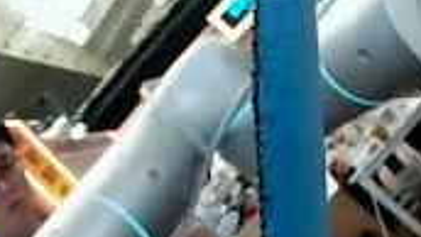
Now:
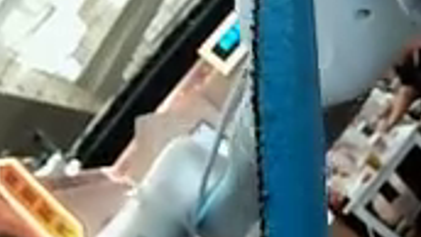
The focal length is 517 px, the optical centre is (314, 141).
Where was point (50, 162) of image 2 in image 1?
[55, 125]
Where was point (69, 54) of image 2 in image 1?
[78, 19]
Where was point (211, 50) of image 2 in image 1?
[220, 17]
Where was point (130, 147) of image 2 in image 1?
[136, 113]
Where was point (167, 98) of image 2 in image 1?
[175, 65]
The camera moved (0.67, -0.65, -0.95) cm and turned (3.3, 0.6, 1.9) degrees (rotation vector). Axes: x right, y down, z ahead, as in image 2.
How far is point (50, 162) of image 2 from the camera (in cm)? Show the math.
In image 1: (55, 125)
Lens distortion: too large to triangulate
Estimated depth: about 656.8 cm
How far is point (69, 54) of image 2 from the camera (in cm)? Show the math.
In image 1: (78, 19)
Lens distortion: too large to triangulate
Estimated depth: about 667.3 cm
